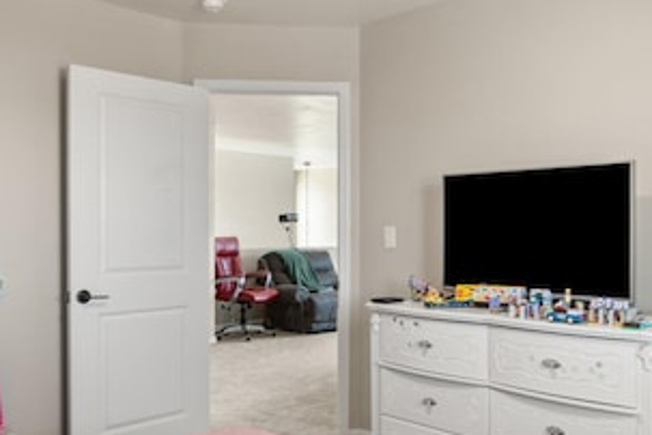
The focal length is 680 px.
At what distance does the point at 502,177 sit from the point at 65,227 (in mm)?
2208

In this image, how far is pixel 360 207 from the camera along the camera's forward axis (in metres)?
3.97

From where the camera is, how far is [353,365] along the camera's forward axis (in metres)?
3.91

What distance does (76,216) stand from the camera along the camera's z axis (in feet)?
11.5

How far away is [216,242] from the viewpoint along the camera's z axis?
8675 millimetres

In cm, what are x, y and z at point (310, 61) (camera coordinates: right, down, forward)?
(-7, -91, 403)

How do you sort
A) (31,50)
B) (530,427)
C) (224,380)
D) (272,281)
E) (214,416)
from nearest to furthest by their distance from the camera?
(530,427)
(31,50)
(214,416)
(224,380)
(272,281)

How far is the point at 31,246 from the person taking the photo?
139 inches

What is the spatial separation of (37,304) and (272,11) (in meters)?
1.93

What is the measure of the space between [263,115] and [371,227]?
3247mm

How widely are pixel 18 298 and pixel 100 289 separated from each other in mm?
362

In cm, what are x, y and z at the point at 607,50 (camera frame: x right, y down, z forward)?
(122, -72, 280)

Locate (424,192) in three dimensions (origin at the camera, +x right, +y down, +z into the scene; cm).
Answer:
(55, -13, 362)

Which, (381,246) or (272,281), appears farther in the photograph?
(272,281)

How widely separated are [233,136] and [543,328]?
6.35 meters

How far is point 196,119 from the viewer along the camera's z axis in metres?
3.91

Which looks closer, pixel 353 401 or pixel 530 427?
pixel 530 427

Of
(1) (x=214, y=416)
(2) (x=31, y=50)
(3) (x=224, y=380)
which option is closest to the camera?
(2) (x=31, y=50)

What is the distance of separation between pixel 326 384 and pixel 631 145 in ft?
11.2

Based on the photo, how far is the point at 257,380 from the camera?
5649 millimetres

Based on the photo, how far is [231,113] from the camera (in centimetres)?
681

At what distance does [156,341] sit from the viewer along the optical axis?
3736 mm

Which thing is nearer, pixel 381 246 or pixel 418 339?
pixel 418 339
